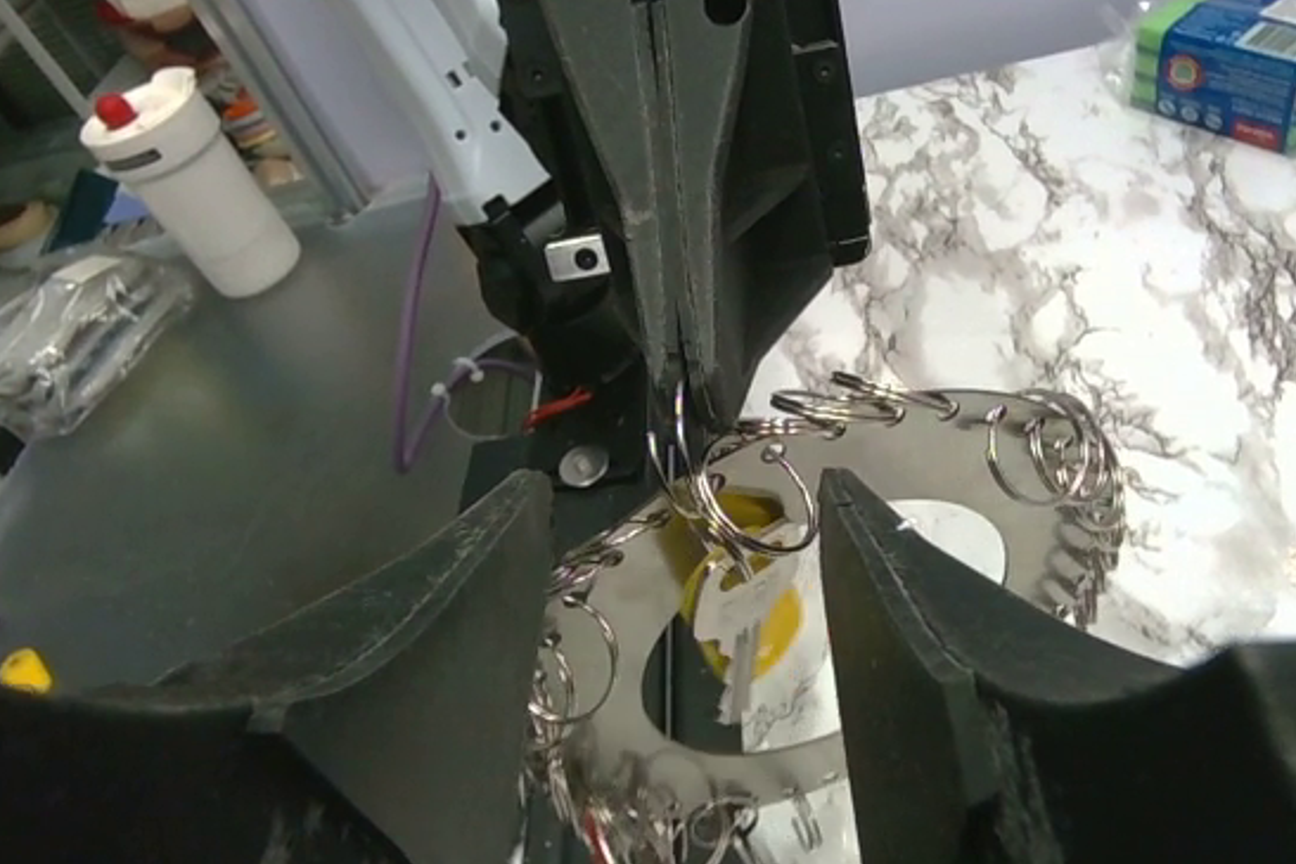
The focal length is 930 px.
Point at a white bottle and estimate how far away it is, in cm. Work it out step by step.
Location: (181, 185)
Edge pixels: (153, 212), (241, 157)
Span in the image = sqrt((241 - 153)^2 + (212 - 157)^2) = 104 px
Physical span: about 7.6 cm
Distance = focal length * physical span / span in the image = 930 * 7.6 / 104 = 68.0 cm
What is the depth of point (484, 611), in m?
0.10
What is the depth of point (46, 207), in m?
2.48
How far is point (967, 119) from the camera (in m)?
0.69
